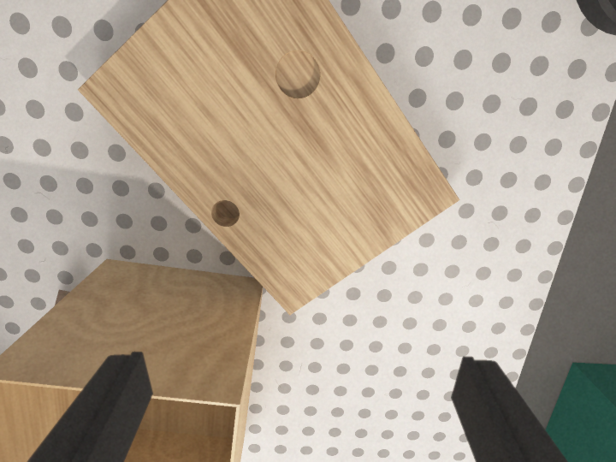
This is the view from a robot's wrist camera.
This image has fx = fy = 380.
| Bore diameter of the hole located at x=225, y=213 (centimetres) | 1.9 |
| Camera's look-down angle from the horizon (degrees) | 69 |
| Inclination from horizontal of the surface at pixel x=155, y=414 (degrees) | 0 |
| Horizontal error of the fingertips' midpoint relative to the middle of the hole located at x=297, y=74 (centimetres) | 6.5 |
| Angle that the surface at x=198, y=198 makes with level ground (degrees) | 0 |
